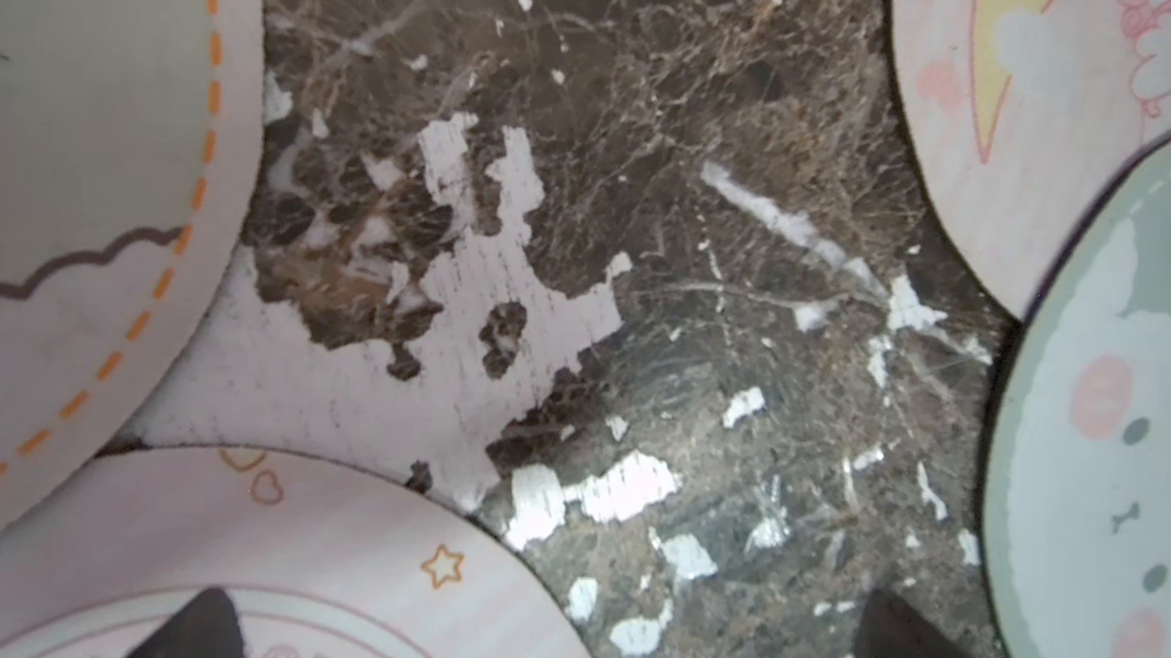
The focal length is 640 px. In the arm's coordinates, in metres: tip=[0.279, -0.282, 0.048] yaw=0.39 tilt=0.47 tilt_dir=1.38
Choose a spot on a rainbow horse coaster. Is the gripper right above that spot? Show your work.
Rainbow horse coaster: pixel (346, 580)
Going straight down, the gripper lands at: (501, 505)
Offset right in the picture ≈ -0.031 m
Offset up in the picture ≈ -0.010 m
Picture right, in the arm's axes = (cos(yaw), sin(yaw)) = (cos(0.39), sin(0.39)) = (0.925, 0.380)
Picture up, in the arm's axes = (-sin(yaw), cos(yaw)) = (-0.380, 0.925)
Move = offset right × picture right + offset up × picture up = -0.031 × (0.925, 0.380) + (-0.010) × (-0.380, 0.925) = (-0.025, -0.021) m
New position = tip + move = (0.279, -0.282) + (-0.025, -0.021) = (0.254, -0.303) m
Distance to move = √((-0.025)² + (-0.021)²) = 0.033 m
Lined up (within 0.02 m)? 0.033 ≥ 0.02, so no
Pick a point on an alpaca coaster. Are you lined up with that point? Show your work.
Alpaca coaster: pixel (3, 42)
Going straight down, the gripper lands at: (501, 505)
Offset right in the picture ≈ -0.081 m
Offset up in the picture ≈ 0.083 m
Picture right, in the arm's axes = (cos(yaw), sin(yaw)) = (cos(0.39), sin(0.39)) = (0.925, 0.380)
Picture up, in the arm's axes = (-sin(yaw), cos(yaw)) = (-0.380, 0.925)
Move = offset right × picture right + offset up × picture up = -0.081 × (0.925, 0.380) + 0.083 × (-0.380, 0.925) = (-0.106, 0.046) m
New position = tip + move = (0.279, -0.282) + (-0.106, 0.046) = (0.173, -0.236) m
Distance to move = √((-0.106)² + 0.046²) = 0.116 m
Lined up (within 0.02 m)? 0.116 ≥ 0.02, so no
